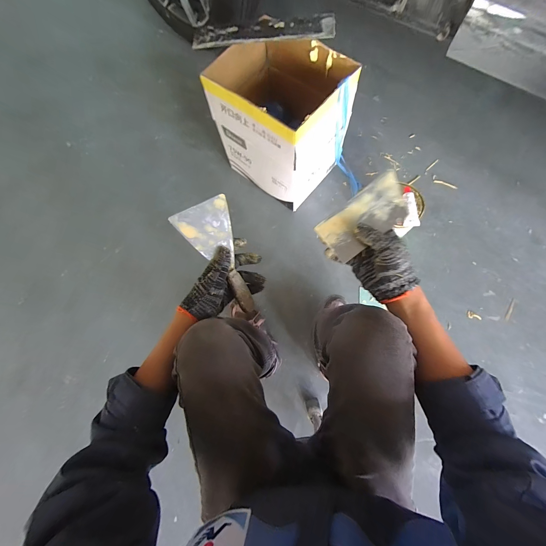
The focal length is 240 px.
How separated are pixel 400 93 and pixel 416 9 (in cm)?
40.8

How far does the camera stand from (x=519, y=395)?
72.8cm

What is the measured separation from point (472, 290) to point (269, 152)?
0.80m

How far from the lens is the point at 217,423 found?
1.156ft

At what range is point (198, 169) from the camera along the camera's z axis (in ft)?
2.91

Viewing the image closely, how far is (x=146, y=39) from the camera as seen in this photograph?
45.58 inches

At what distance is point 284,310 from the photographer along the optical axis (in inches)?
33.33

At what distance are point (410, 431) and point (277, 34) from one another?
3.132ft

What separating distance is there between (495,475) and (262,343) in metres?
0.43

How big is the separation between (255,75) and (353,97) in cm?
34.5

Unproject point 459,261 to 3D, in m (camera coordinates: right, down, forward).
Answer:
(0.646, -0.041, 0.842)

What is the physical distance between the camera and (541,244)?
83.8cm

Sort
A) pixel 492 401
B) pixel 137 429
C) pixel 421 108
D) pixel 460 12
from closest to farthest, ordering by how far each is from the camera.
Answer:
pixel 492 401 → pixel 137 429 → pixel 460 12 → pixel 421 108

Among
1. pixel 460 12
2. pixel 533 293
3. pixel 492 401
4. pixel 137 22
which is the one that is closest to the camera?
pixel 492 401

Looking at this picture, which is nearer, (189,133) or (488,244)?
(488,244)

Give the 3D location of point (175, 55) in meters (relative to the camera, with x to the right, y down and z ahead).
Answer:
(-0.451, -1.007, 1.122)

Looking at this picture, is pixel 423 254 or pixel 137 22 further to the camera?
pixel 137 22

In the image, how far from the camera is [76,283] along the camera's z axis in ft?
3.44

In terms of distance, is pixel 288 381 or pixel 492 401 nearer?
pixel 492 401

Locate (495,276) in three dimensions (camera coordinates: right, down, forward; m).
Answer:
(0.756, 0.011, 0.823)

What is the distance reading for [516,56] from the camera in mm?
572

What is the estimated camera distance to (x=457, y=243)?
86.2 centimetres

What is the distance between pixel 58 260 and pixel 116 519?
1.11m
